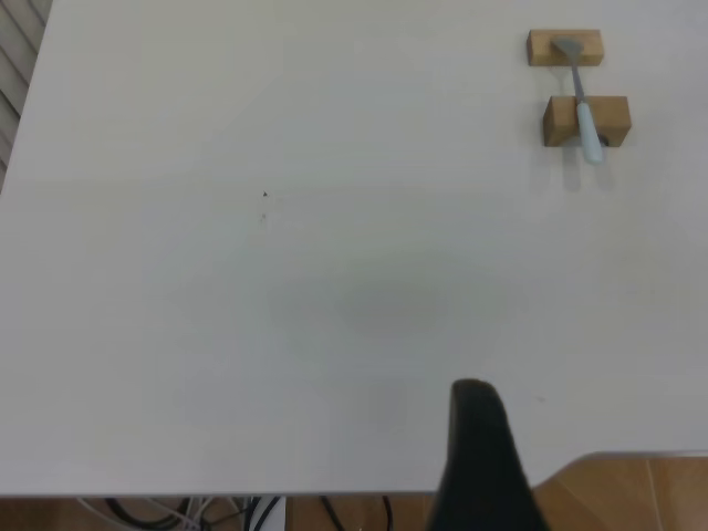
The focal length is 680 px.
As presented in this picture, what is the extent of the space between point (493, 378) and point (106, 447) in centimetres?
27.3

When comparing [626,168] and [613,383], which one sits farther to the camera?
[626,168]

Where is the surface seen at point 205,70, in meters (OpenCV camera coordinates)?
(-0.141, -0.184, 0.615)

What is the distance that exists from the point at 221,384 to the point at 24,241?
0.671 ft

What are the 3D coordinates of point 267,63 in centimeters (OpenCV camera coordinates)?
(-8.6, -19.1, 61.7)

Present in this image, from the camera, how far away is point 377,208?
1.796 feet

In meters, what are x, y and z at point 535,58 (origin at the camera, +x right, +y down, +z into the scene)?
(0.153, -0.190, 0.600)

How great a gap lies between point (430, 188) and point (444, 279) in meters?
0.082

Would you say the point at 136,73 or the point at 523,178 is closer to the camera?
the point at 523,178

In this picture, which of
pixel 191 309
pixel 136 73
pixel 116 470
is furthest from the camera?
pixel 136 73

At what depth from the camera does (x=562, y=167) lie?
55.9cm

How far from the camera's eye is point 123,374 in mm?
493

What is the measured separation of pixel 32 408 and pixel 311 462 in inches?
7.96

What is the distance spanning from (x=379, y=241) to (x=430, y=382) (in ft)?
0.394

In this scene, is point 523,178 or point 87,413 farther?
point 523,178

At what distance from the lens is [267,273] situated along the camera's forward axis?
524 mm

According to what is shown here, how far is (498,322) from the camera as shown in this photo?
502mm

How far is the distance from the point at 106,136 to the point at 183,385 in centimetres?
23.9

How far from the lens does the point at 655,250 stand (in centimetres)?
52.3

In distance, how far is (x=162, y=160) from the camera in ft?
1.881

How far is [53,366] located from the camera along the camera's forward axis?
1.630 feet

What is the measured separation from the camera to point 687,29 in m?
0.620

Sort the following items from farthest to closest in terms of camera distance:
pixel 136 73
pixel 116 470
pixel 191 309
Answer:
1. pixel 136 73
2. pixel 191 309
3. pixel 116 470
